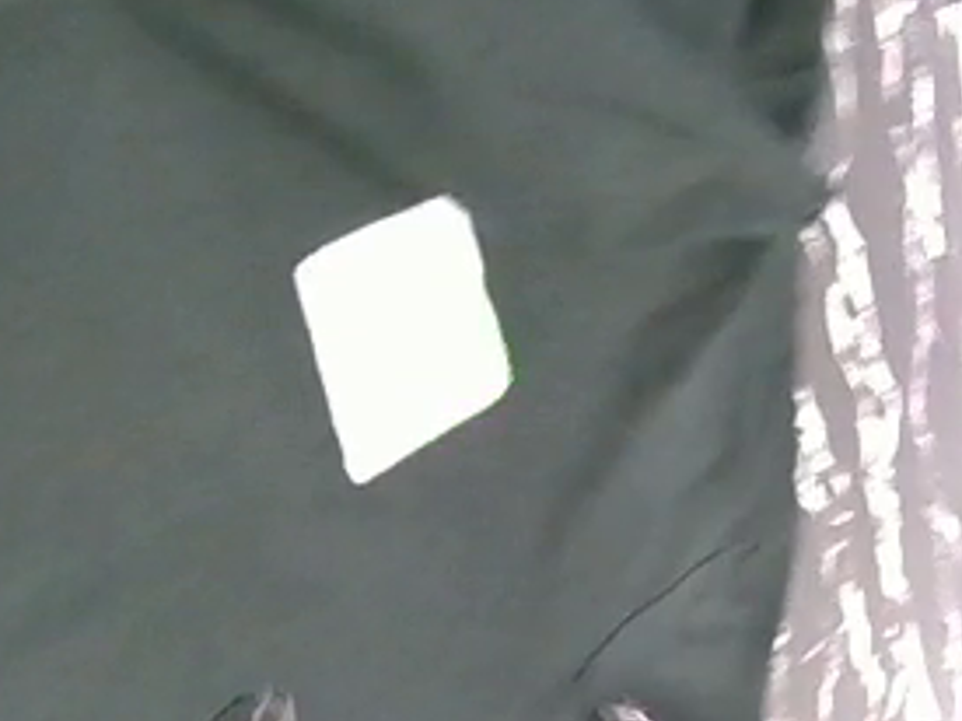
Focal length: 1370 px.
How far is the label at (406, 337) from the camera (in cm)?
30.6
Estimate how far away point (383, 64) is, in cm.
28.7
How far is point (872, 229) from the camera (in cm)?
47.7
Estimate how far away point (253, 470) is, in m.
0.271
